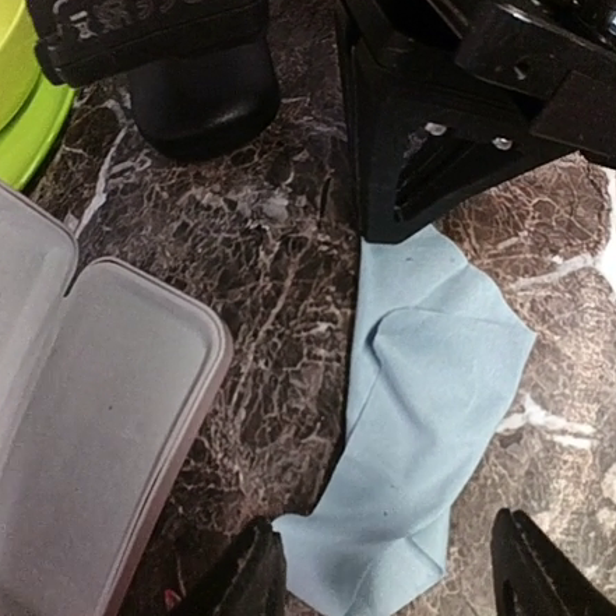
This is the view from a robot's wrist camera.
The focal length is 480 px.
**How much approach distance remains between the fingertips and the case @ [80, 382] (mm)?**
65 mm

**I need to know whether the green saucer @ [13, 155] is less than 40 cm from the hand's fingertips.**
yep

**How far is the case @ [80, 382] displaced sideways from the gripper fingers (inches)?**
4.6 in to the left

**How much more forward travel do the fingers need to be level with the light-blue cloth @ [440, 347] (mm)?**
75 mm

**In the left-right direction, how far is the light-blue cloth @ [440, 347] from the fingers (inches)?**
0.7 in to the right

